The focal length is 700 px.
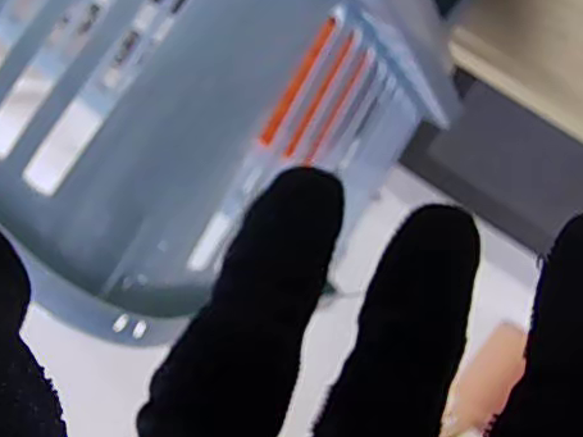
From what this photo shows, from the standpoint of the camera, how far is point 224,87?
21.2 cm

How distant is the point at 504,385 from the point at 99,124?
0.466 meters

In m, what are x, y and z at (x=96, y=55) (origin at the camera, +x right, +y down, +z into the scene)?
(-0.058, -0.048, 0.208)

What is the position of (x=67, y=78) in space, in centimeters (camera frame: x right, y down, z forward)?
(-6.7, -4.2, 20.8)

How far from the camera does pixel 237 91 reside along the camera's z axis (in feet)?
0.704

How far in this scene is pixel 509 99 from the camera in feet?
1.957

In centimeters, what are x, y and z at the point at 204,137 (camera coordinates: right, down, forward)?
(-2.7, -2.5, 21.3)

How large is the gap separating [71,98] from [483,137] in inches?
18.14

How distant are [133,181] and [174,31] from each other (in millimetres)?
45

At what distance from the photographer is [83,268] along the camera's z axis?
206 mm

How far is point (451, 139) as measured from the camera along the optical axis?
0.619 metres

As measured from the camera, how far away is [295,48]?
0.222 meters

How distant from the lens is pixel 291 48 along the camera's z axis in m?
0.220

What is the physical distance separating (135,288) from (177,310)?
0.060 ft

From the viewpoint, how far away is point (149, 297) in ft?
0.713

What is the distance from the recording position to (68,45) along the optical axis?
216mm
